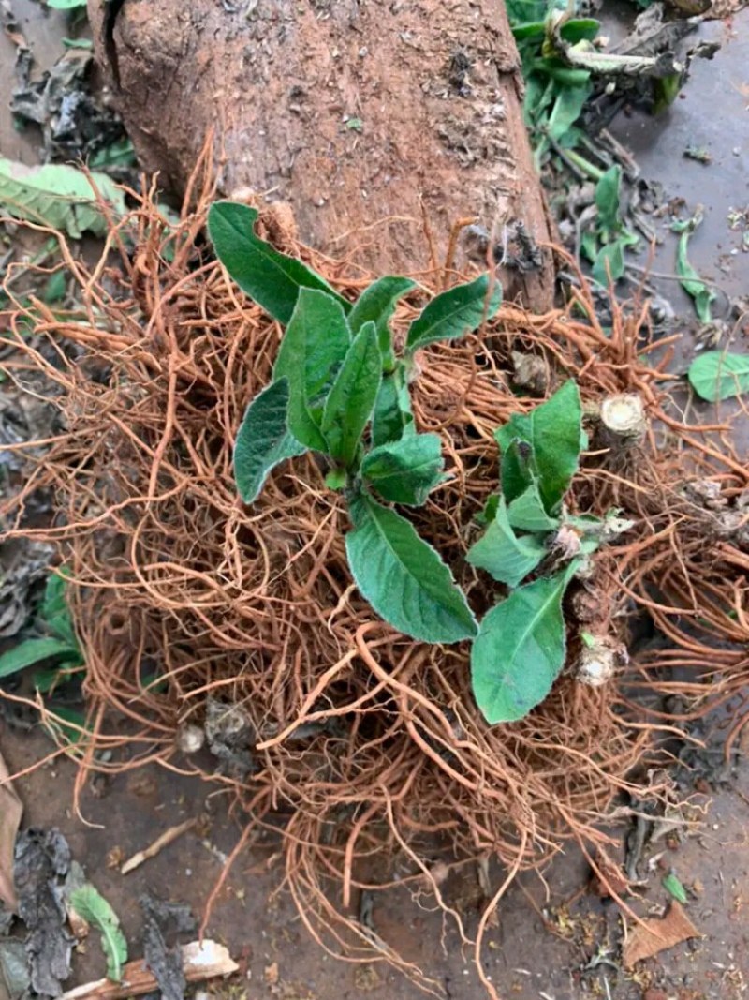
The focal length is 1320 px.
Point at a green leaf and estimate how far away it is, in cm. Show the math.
Location: (311, 362)
Edges: (307, 446), (318, 292)
Size in pixels = √((318 − 307)² + (446 − 292)²) = 154 px
True size ≈ 5.9 cm
Distance = focal length × true size ÷ size in pixels = 1320 × 5.9 ÷ 154 = 50.6 cm
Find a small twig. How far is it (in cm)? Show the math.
Location: (158, 845)
Edges: (121, 872), (196, 818)
Size in pixels = √((196 − 121)² + (872 − 818)²) = 92 px
True size ≈ 4.4 cm
Distance = focal length × true size ÷ size in pixels = 1320 × 4.4 ÷ 92 = 63.1 cm
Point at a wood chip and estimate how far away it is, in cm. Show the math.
Location: (658, 935)
Edges: (623, 956), (688, 918)
Size in pixels = √((688 − 623)² + (956 − 918)²) = 75 px
True size ≈ 3.5 cm
Distance = focal length × true size ÷ size in pixels = 1320 × 3.5 ÷ 75 = 61.6 cm
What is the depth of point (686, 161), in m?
0.70
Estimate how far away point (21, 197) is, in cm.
68.4
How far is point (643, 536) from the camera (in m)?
0.59
